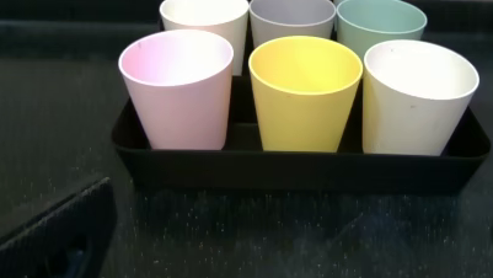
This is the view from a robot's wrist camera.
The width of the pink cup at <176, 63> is 0.068 m.
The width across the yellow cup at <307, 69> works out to 0.064 m.
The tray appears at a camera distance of 0.267 m.
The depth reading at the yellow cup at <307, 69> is 0.304 m.
